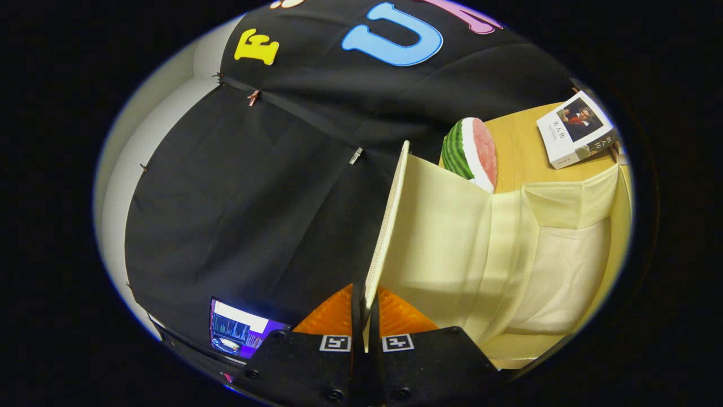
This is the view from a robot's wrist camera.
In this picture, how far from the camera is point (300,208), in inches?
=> The camera is 33.5 in from point (300,208).
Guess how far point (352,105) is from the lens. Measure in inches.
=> 29.9 in or so.
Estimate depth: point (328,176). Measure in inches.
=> Close to 36.8 in.
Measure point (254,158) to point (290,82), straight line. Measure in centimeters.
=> About 49.4 cm, straight-line.
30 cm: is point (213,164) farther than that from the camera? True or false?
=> true
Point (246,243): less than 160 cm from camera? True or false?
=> true
